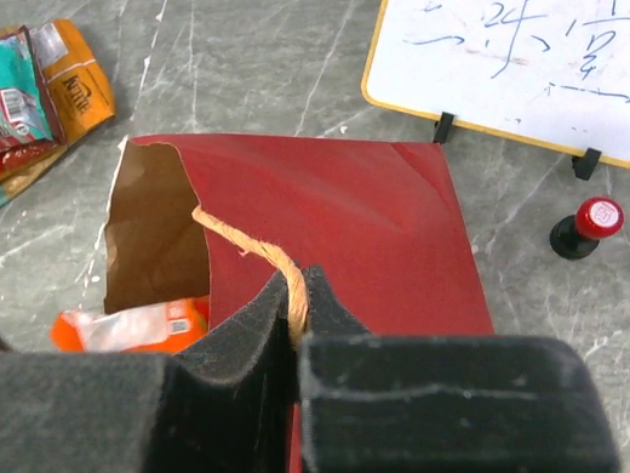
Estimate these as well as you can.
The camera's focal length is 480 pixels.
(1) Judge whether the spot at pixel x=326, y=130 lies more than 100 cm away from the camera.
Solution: No
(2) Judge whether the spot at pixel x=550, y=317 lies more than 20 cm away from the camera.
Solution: Yes
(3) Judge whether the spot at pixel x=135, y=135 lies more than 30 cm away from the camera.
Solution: Yes
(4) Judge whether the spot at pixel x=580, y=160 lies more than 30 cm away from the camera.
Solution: Yes
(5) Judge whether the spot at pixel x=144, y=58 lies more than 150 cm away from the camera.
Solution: No
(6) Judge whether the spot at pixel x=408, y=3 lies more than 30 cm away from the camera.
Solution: Yes
